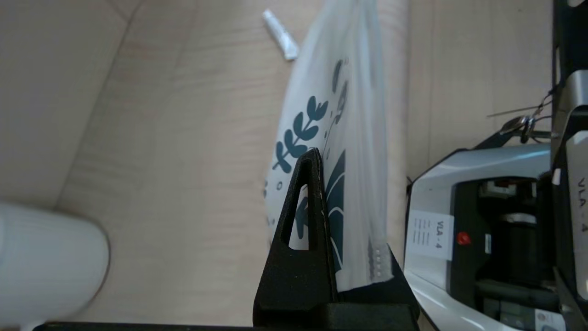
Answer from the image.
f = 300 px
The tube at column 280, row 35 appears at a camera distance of 31.8 cm.
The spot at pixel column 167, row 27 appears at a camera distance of 38.1 cm.
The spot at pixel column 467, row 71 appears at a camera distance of 108.8 cm.
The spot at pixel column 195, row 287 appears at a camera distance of 25.7 cm.
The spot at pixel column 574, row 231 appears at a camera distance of 34.5 cm.
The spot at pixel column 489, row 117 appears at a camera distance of 101.9 cm.
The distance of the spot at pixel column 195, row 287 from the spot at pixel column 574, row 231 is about 42.4 cm.
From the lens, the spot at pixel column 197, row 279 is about 25.9 cm away.
